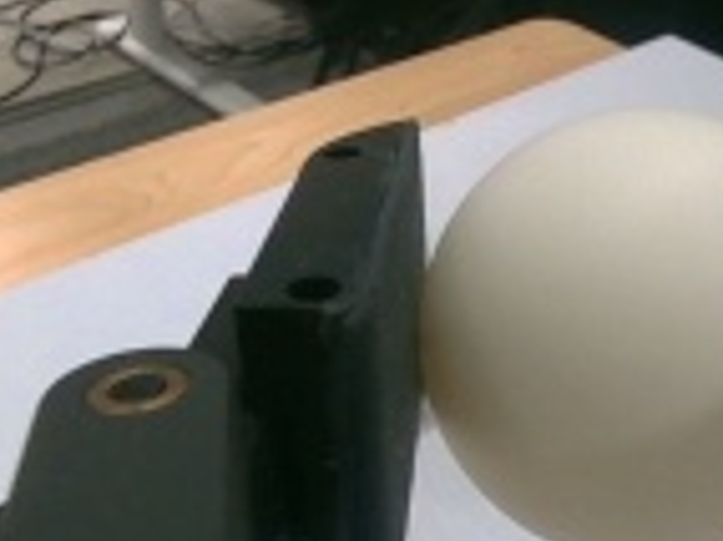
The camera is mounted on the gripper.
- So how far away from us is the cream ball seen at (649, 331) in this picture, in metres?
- About 0.096m.
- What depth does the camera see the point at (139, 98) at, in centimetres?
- About 212.3cm.
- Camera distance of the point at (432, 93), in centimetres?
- About 66.0cm.
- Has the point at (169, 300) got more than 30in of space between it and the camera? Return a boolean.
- False
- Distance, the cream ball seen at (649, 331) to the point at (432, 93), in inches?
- About 22.6in.
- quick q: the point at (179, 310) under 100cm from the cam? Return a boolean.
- True
